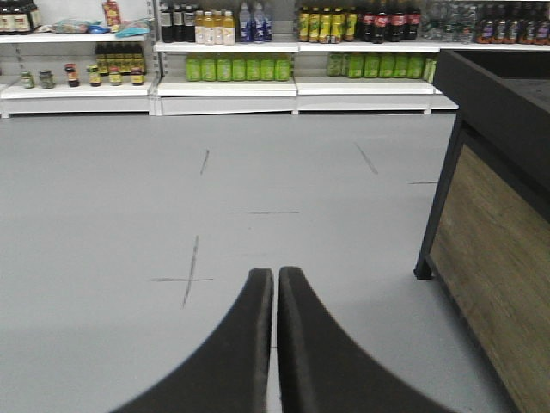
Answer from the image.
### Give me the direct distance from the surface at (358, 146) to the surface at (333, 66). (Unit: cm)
81.1

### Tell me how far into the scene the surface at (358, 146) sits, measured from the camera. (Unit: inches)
97.8

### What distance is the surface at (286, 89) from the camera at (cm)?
279.2

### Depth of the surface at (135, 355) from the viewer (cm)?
119.3

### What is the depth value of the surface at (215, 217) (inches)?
70.3

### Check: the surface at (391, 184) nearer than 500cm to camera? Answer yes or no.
yes

